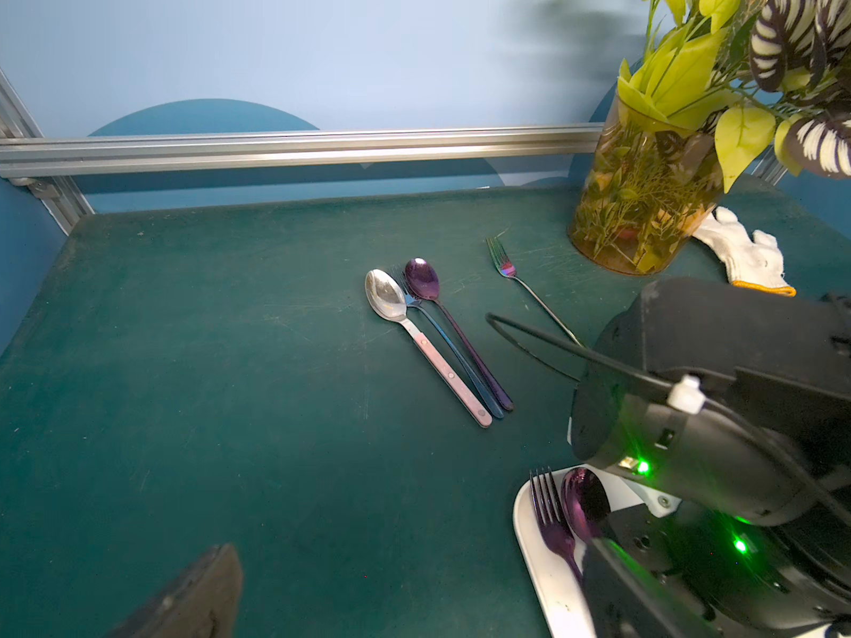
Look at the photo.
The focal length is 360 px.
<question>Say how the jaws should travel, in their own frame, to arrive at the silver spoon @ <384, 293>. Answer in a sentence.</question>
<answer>In the gripper frame, the offset from the fingertips to the silver spoon @ <384, 293> is 3 cm left, 5 cm down and 31 cm forward.</answer>
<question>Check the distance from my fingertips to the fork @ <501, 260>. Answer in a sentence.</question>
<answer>The straight-line distance between the gripper tips and the fork @ <501, 260> is 41 cm.</answer>
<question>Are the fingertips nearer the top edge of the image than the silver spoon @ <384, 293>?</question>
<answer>No.</answer>
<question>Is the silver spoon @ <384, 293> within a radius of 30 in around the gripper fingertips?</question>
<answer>yes</answer>
